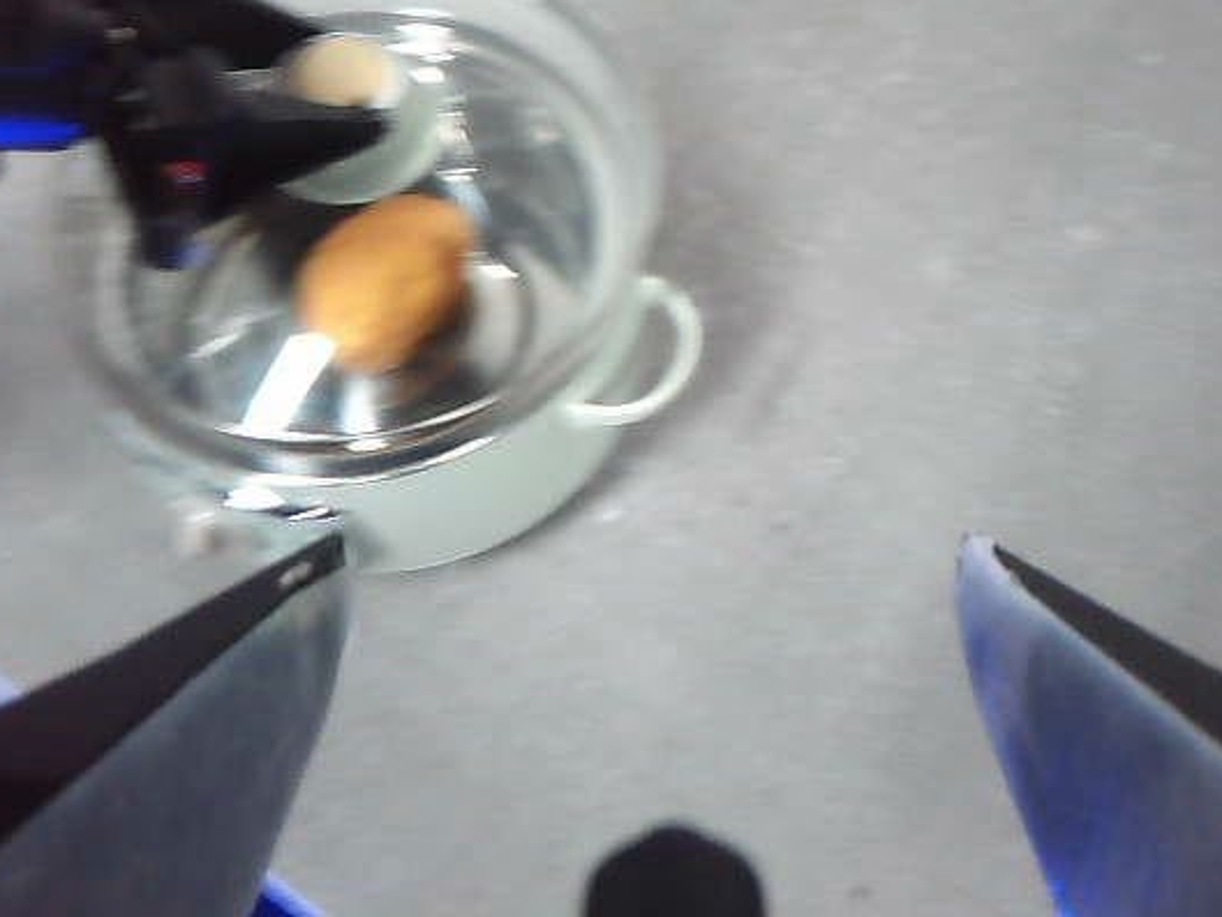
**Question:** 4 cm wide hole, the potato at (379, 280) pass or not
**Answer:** No.

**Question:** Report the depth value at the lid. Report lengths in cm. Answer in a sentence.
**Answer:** The camera is 49.2 cm from the lid.

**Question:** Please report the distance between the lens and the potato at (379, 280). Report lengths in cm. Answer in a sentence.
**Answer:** I'd say 46.8 cm.

